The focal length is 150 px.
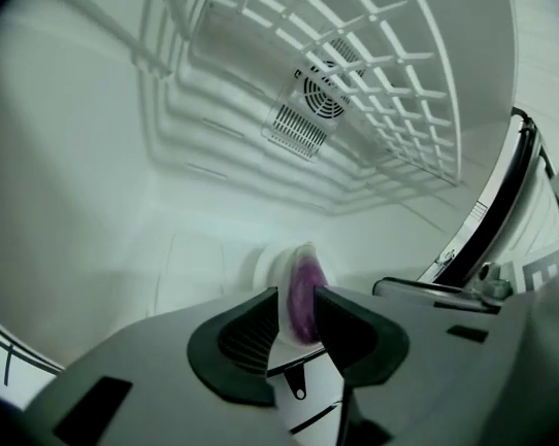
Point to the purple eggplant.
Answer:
(303, 295)

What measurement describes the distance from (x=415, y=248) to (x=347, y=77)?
29.1 centimetres

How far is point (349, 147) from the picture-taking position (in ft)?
0.820

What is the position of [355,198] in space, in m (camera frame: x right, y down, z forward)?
(0.162, -0.052, 0.309)

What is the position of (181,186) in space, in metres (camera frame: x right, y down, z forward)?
(-0.137, -0.048, 0.195)

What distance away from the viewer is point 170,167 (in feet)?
0.577

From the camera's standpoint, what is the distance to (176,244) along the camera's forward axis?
17.6 cm

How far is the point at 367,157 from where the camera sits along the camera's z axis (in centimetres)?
27.3

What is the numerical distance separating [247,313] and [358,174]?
321 millimetres

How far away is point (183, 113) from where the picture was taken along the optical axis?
0.145 metres

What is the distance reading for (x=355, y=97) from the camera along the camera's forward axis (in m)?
0.142

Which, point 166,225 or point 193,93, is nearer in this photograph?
point 193,93

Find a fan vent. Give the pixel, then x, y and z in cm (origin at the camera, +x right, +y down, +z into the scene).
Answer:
(311, 105), at (4.2, -16.1, 17.7)

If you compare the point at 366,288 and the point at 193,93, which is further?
the point at 366,288

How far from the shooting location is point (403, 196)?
0.735ft

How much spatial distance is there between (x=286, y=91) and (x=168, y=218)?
233 millimetres

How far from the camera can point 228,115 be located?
16.5cm

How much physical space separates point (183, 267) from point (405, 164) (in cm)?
37.5

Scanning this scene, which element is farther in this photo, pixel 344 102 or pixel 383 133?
pixel 383 133
